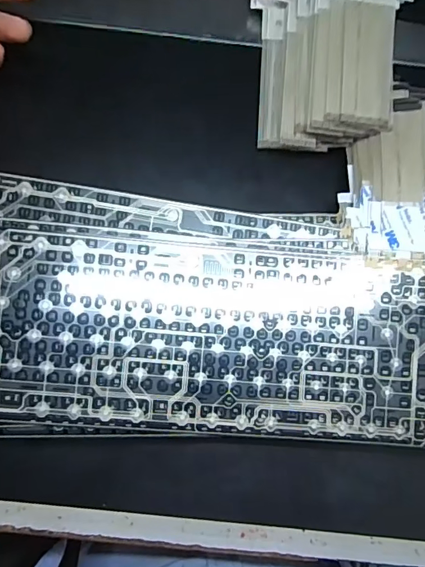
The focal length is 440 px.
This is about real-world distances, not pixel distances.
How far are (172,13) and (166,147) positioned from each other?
0.350ft

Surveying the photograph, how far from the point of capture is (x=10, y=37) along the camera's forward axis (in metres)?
0.314

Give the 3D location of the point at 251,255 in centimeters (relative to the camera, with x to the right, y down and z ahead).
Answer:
(2.6, -1.7, 29.2)

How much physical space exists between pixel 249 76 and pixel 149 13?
8.9cm

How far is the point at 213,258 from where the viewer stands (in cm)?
29.0

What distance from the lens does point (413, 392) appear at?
0.912 feet

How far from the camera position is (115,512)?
28.1 centimetres

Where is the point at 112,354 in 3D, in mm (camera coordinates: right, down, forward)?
(-62, 46, 275)

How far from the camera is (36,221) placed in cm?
29.3

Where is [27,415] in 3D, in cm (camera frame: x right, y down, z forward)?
(-11.3, 8.2, 26.5)

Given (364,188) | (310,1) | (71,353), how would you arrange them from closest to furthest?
1. (71,353)
2. (364,188)
3. (310,1)

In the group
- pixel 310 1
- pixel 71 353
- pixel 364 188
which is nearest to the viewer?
pixel 71 353

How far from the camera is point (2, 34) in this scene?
314 mm

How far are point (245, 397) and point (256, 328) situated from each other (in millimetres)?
45

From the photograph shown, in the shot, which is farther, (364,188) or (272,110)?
(272,110)

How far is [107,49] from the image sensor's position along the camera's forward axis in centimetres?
35.4

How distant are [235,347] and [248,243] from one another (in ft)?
0.228

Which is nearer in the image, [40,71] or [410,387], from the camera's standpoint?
[410,387]

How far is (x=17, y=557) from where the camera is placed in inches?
17.80

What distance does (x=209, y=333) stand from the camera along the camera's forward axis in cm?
28.1

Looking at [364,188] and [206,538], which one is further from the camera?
[364,188]

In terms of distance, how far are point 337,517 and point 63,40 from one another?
39.3cm

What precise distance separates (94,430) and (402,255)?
0.229 metres
